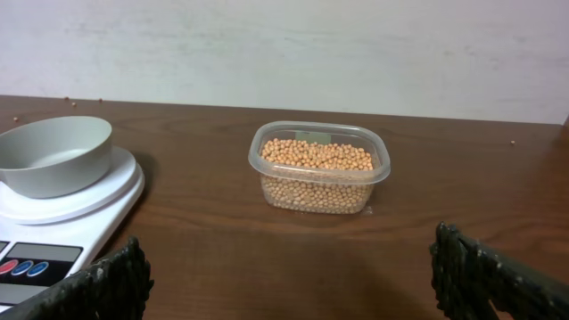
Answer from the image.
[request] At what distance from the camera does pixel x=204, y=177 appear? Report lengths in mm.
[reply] About 401 millimetres.
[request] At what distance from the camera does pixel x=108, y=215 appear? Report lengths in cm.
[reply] About 30 centimetres.
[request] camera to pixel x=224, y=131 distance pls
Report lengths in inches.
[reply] About 20 inches.
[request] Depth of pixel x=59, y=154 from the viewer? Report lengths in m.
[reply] About 0.35 metres.
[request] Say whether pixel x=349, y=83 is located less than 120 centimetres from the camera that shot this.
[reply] Yes.
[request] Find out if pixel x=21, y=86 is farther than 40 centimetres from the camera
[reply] Yes.
